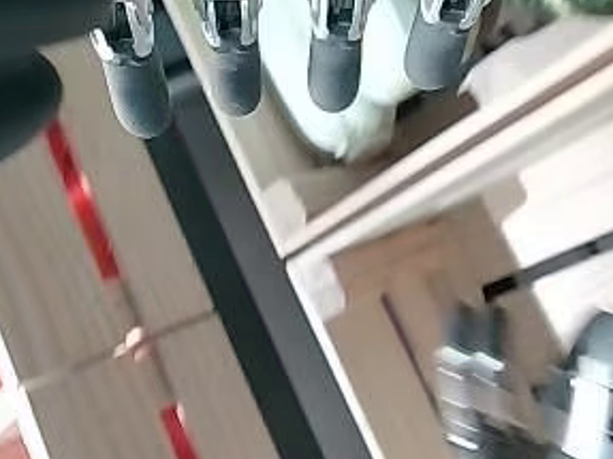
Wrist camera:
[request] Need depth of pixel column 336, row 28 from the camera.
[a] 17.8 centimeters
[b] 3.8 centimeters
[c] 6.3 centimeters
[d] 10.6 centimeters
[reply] [a]
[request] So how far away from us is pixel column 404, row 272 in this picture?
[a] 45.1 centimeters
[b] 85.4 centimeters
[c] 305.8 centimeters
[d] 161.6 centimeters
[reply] [a]
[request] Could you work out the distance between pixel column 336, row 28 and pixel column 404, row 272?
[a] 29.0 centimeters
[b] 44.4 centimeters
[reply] [a]
